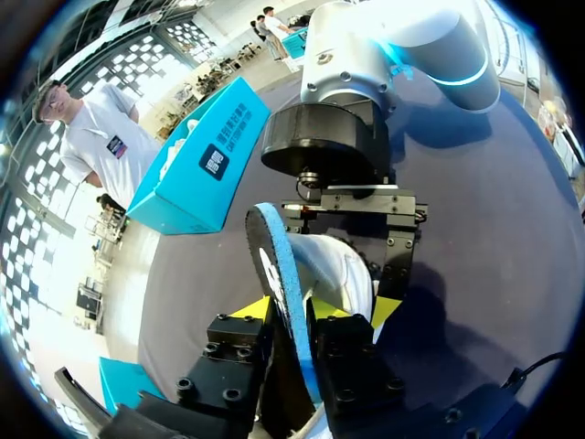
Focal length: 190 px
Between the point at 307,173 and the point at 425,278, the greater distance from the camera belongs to the point at 425,278.
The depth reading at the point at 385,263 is 5 in.
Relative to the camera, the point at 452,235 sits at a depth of 6 in.
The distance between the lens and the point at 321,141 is 3 in.
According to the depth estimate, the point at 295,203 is 7 in from the camera.
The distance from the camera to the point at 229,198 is 14 in.
